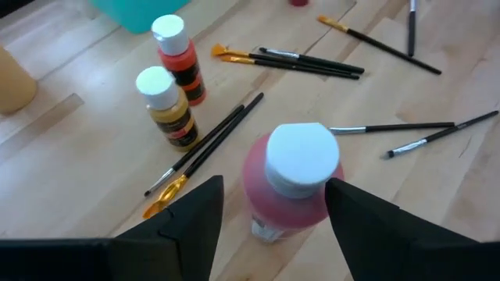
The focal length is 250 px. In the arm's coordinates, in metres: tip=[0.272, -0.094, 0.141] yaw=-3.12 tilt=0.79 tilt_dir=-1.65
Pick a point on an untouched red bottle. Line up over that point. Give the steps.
Untouched red bottle: pixel (287, 186)
Spot straight below the gripper: (275, 187)
Offset right in the picture ≈ 0.004 m
Offset up in the picture ≈ -0.001 m
Picture right, in the arm's axes = (cos(yaw), sin(yaw)) = (cos(-3.12), sin(-3.12)) = (-1.000, -0.022)
Picture up, in the arm's axes = (-sin(yaw), cos(yaw)) = (0.022, -1.000)
Move = offset right * picture right + offset up * picture up = 0.004 * (-1.000, -0.022) + (-0.001) * (0.022, -1.000) = (-0.004, 0.001) m
New position = tip + move = (0.272, -0.094) + (-0.004, 0.001) = (0.268, -0.093) m
Length of the move = sqrt((-0.004)^2 + 0.001^2) = 0.004 m
Lined up to begin with (within 0.02 m)? 0.004 < 0.02, so yes
